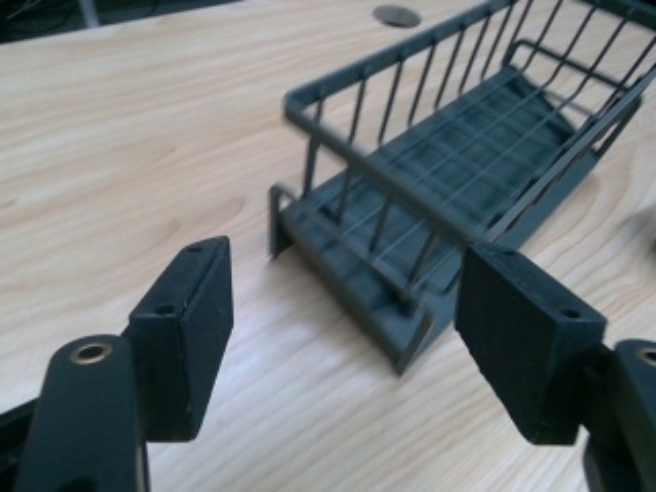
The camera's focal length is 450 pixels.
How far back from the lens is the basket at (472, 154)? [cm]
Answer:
27.7
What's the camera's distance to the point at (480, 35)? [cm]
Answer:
28.8
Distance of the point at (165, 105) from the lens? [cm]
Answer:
31.6
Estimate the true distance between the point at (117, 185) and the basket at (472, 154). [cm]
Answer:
21.7
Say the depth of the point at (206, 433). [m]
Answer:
0.187
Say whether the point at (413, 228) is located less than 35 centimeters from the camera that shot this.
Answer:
yes
